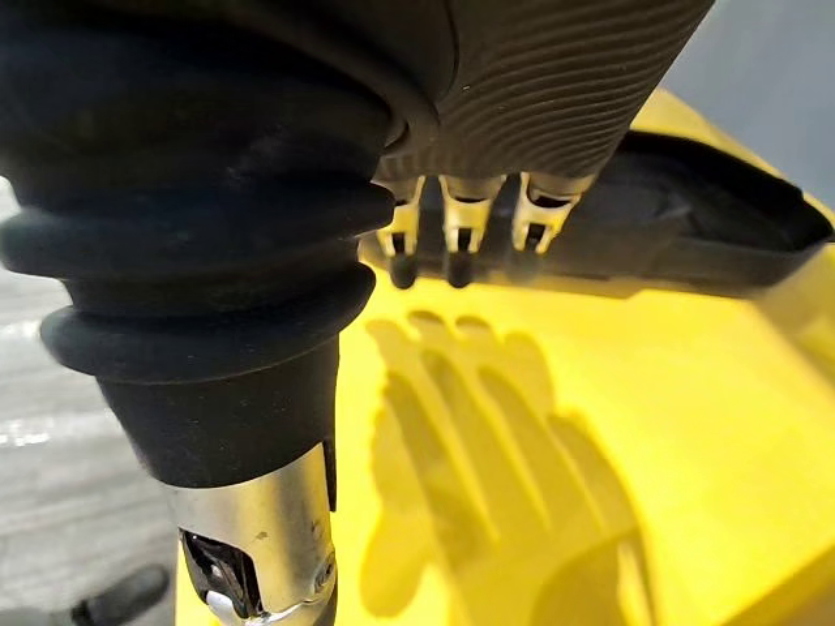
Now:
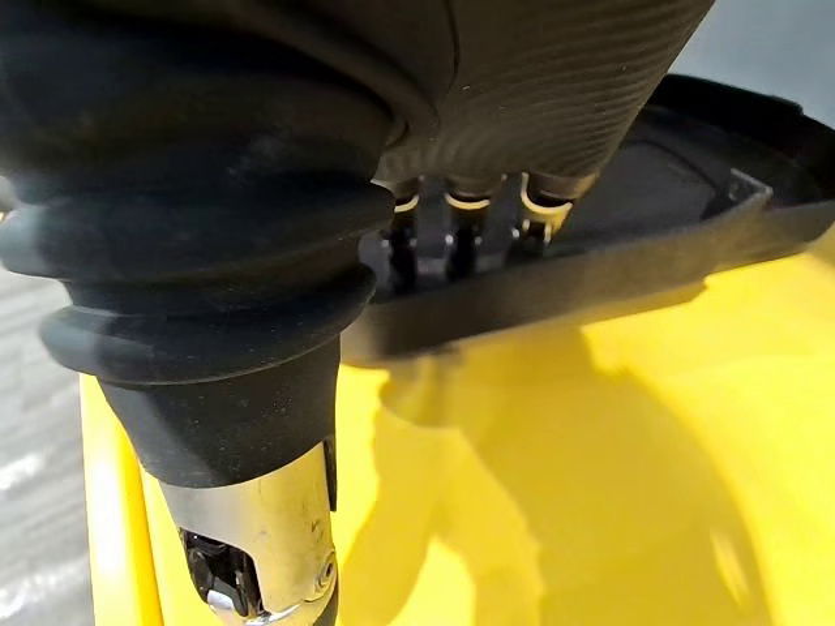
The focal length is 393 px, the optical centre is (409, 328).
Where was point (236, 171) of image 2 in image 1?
on the gripper
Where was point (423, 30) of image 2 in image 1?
on the gripper
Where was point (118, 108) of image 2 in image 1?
on the gripper
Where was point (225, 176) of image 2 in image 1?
on the gripper
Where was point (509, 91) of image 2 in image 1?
on the gripper
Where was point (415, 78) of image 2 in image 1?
on the gripper
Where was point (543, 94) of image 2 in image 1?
on the gripper
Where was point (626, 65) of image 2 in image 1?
on the gripper
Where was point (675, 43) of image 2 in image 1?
on the gripper
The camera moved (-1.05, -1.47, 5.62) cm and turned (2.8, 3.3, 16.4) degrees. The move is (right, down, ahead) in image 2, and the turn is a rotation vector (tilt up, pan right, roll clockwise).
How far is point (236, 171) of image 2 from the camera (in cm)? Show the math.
In image 1: it moves with the camera, so can't triangulate
Estimated depth ≈ 4.4 cm
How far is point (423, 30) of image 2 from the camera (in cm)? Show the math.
In image 1: it moves with the camera, so can't triangulate
Estimated depth ≈ 5.2 cm
